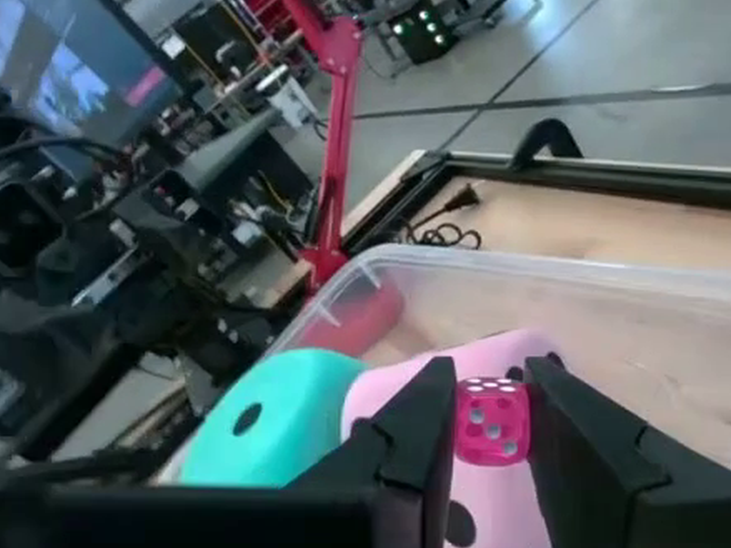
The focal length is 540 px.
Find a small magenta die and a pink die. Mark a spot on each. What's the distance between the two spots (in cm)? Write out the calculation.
Small magenta die: at (492, 442), depth ≈ 9.7 cm
Pink die: at (495, 527), depth ≈ 17.5 cm
Difference in the image plane ≈ 5.1 cm
Depth difference = 17.5 - 9.7 = 7.8 cm
Total distance = sqrt(difference in the image plane^2 + depth difference^2) = sqrt(5.1^2 + 7.8^2) = 9.3 cm
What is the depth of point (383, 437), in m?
0.070
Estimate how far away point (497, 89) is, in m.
3.376
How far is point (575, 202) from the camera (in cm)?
51.4
